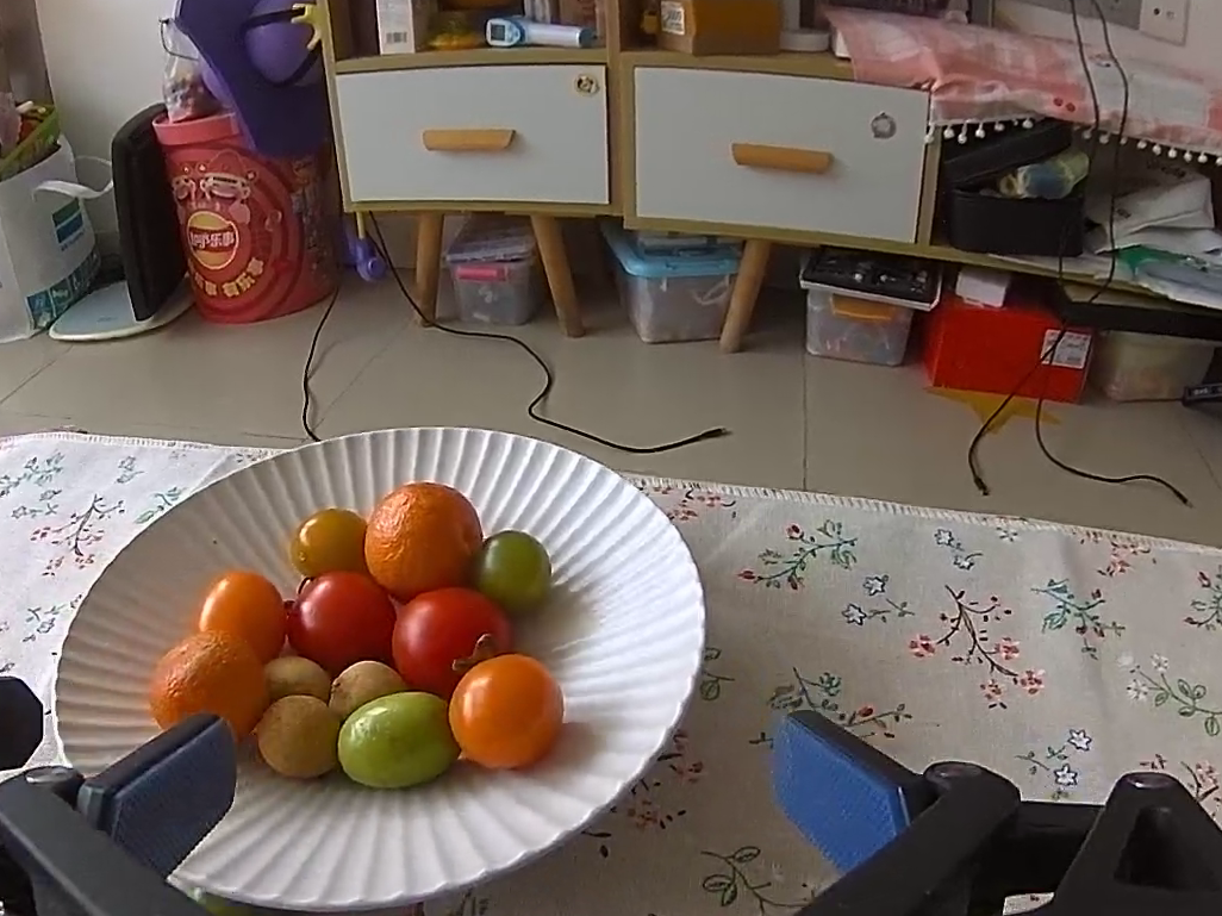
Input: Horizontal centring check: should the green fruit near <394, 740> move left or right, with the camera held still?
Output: right
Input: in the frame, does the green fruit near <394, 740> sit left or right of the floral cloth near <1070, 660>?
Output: left
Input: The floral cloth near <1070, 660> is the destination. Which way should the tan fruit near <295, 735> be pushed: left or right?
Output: right
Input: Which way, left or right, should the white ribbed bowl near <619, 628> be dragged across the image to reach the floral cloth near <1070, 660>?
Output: right
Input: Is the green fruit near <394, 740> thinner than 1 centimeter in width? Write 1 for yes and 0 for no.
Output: 0
